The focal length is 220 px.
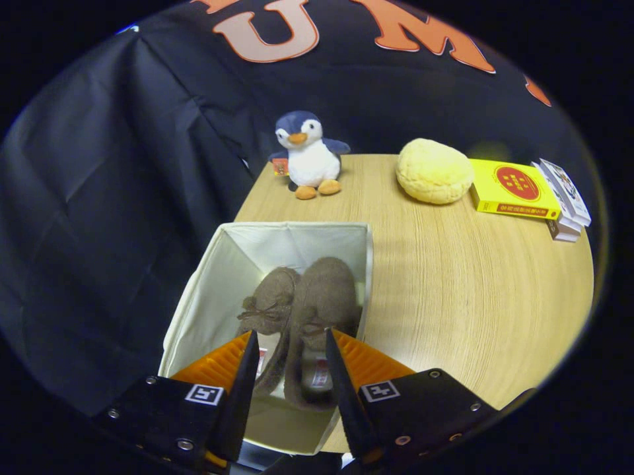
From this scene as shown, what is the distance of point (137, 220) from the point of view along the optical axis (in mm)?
508

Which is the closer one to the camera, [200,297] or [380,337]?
[200,297]

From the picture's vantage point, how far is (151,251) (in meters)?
0.558

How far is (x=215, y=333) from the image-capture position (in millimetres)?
230

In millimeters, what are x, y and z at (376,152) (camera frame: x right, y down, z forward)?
(200, -317, 639)

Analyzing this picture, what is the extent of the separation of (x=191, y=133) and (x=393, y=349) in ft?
3.005

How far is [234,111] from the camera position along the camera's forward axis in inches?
25.63

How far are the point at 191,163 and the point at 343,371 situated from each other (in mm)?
824

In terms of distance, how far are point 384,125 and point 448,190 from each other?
1.123ft

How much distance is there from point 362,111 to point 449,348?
68.5 cm

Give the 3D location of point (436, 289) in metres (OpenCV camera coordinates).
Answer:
(0.203, 0.096, 0.314)

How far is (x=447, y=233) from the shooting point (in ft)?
1.212

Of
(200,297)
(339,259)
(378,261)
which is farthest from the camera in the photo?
(378,261)

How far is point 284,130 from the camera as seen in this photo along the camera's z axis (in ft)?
1.257

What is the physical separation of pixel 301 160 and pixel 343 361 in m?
0.436

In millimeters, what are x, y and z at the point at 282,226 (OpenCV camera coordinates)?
(-38, -14, 239)

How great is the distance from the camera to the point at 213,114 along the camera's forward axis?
62.9 centimetres

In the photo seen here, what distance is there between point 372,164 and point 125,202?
2.409 feet

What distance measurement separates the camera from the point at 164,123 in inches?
20.55

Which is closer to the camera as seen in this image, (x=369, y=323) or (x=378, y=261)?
(x=369, y=323)

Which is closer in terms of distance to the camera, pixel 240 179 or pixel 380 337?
pixel 380 337

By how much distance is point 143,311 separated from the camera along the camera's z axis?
0.495m

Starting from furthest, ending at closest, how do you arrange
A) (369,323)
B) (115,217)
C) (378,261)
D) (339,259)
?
(115,217) > (378,261) > (369,323) > (339,259)
